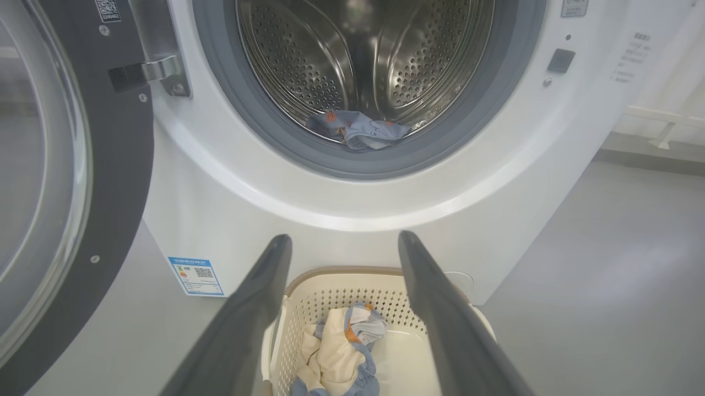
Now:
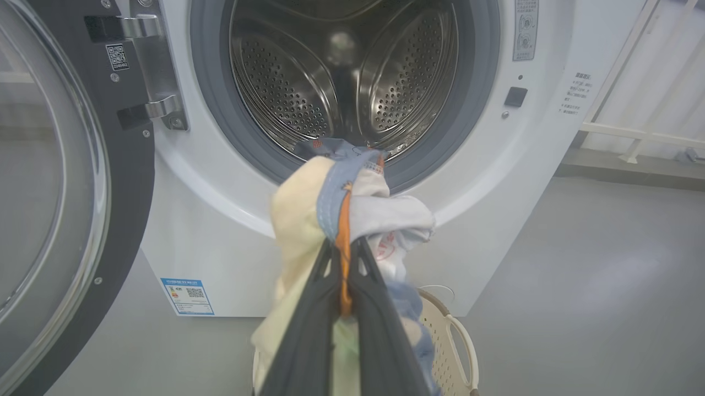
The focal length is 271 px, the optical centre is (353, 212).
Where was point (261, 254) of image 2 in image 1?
[270, 235]
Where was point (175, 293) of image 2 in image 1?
[184, 272]
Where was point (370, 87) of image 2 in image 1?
[389, 58]
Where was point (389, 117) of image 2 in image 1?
[408, 91]
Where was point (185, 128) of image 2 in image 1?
[187, 95]
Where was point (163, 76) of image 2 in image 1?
[161, 34]
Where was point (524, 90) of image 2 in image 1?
[571, 53]
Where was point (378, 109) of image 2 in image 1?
[396, 82]
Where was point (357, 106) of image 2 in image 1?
[374, 79]
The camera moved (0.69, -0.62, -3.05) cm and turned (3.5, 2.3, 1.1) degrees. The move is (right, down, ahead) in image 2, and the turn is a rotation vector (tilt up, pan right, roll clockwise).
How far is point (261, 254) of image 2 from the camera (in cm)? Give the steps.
In image 1: (270, 235)
Lens distortion: small
With the camera's turn undone = (270, 235) rotated by (-3.5, -2.3, -1.1) degrees = (258, 254)
Disparity in x = 258 - 261 = -3 px, too small to triangulate
Estimated depth: about 42.4 cm
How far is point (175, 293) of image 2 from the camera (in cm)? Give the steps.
In image 1: (184, 272)
Lens distortion: small
With the camera's turn undone = (184, 272) rotated by (-3.5, -2.3, -1.1) degrees = (167, 295)
Disparity in x = 167 - 175 = -8 px, too small to triangulate
Estimated depth: about 46.5 cm
